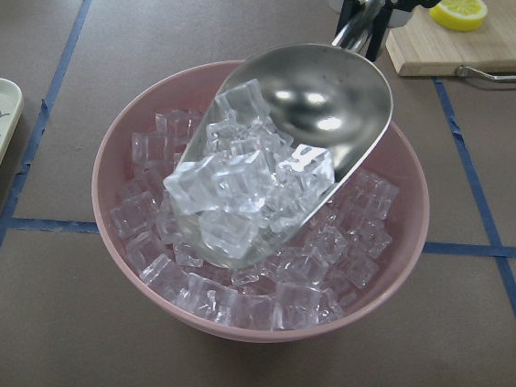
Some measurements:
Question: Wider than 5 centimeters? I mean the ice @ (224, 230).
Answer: No.

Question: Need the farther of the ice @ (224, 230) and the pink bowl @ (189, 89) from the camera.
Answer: The pink bowl.

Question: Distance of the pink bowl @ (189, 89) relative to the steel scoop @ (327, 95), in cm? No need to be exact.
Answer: 11 centimeters.

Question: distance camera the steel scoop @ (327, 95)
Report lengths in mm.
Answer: 253 millimeters.

